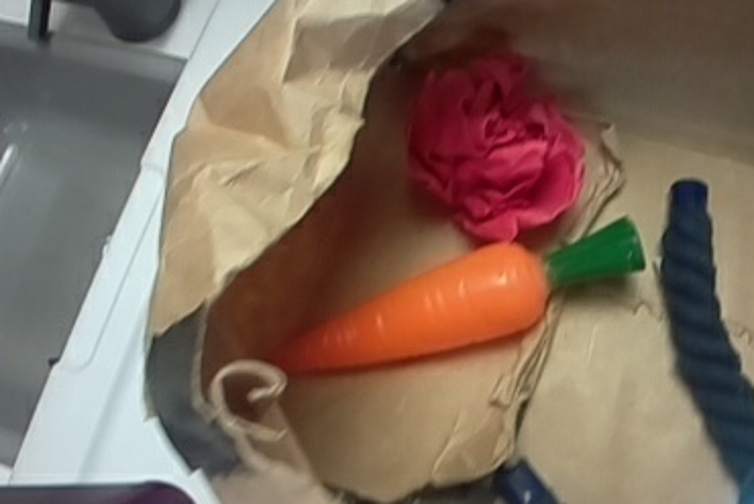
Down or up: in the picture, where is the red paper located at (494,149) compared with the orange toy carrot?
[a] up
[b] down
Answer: [a] up
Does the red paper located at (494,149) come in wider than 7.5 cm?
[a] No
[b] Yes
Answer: [a] No
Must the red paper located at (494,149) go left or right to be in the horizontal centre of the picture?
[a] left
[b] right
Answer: [a] left
